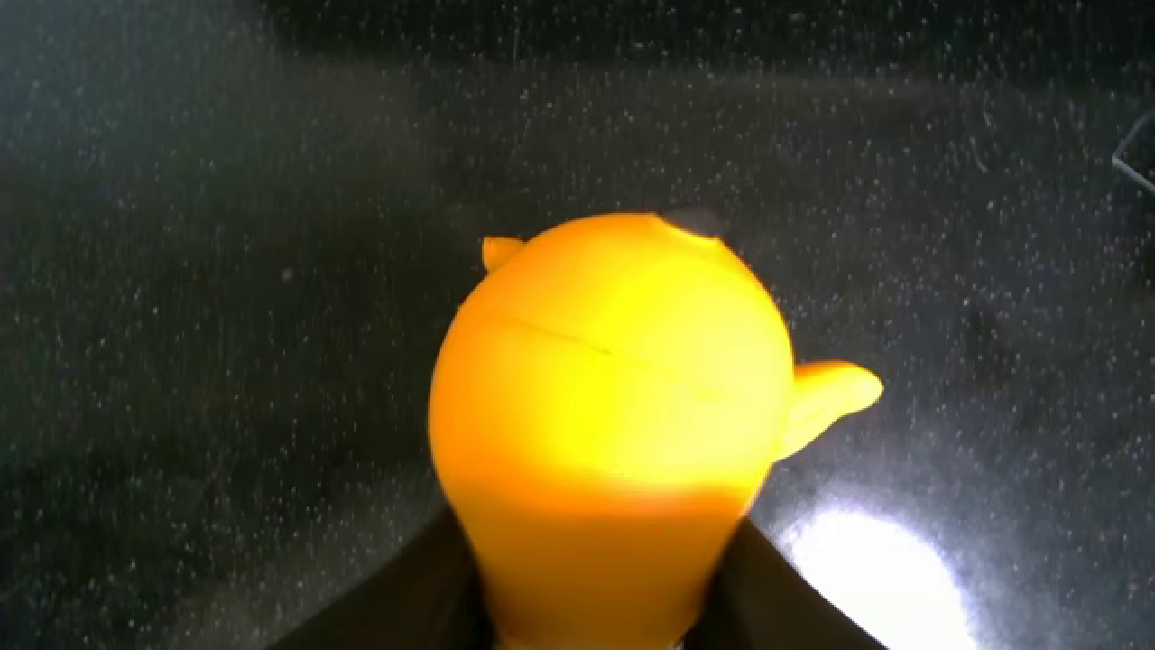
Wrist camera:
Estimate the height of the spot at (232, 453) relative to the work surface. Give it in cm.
0.0
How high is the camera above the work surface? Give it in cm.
20.3
